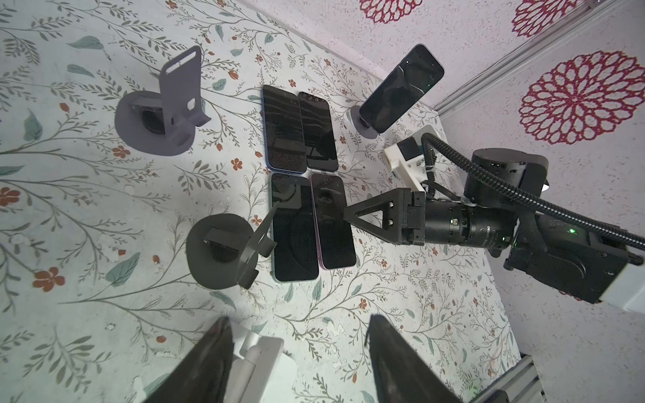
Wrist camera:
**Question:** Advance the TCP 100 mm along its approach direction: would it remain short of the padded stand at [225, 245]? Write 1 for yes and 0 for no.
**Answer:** 1

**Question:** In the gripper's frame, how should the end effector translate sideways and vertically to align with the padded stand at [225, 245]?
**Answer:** Left: 78 mm, then down: 58 mm.

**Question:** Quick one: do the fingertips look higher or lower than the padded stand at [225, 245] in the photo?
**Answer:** Lower.

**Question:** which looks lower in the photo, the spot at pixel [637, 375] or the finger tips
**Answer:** The spot at pixel [637, 375].

